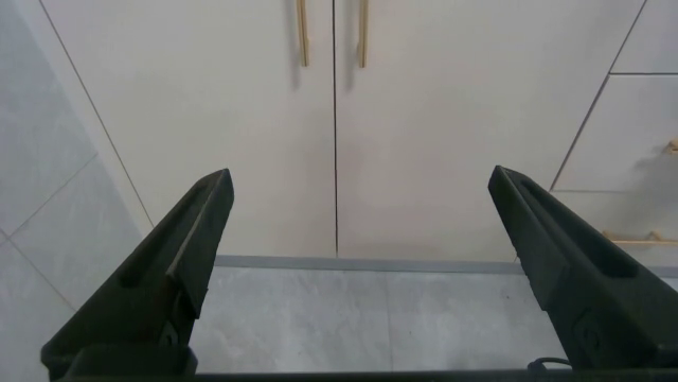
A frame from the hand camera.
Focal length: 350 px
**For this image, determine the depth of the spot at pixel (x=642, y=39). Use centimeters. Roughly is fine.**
Around 46 cm.

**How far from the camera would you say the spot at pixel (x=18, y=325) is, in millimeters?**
It's about 490 mm away.

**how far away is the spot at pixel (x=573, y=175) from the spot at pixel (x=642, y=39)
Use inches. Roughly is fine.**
Just about 9 in.

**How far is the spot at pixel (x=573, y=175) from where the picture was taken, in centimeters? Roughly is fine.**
The spot at pixel (x=573, y=175) sits about 61 cm away.

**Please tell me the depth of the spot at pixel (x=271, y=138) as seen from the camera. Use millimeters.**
Estimated at 582 mm.

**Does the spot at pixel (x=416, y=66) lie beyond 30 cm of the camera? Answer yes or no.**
yes

